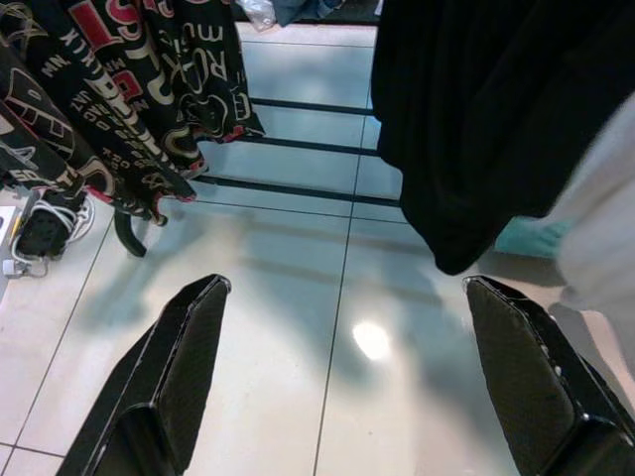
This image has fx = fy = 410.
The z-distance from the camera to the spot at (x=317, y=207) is 35.2 inches.
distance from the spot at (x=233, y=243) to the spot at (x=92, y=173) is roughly 15.2 inches
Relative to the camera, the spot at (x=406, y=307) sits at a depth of 31.3 inches.
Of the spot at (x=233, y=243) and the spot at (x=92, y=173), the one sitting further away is the spot at (x=233, y=243).
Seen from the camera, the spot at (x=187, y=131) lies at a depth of 26.2 inches.
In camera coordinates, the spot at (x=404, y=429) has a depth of 27.7 inches.
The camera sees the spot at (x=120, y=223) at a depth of 32.0 inches.
